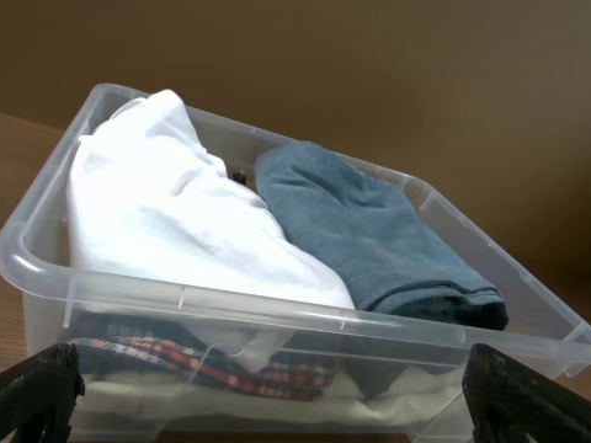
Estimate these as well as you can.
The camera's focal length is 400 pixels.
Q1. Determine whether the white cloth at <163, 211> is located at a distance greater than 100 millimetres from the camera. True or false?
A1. True.

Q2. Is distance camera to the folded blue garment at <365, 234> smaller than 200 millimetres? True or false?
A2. False.

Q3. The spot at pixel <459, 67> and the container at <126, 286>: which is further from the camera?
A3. The spot at pixel <459, 67>.

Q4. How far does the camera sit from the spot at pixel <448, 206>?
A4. 457 millimetres.

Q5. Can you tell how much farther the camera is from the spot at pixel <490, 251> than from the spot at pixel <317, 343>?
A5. 184 millimetres.

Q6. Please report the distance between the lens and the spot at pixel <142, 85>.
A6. 521 millimetres.

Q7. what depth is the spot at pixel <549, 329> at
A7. 330 millimetres.

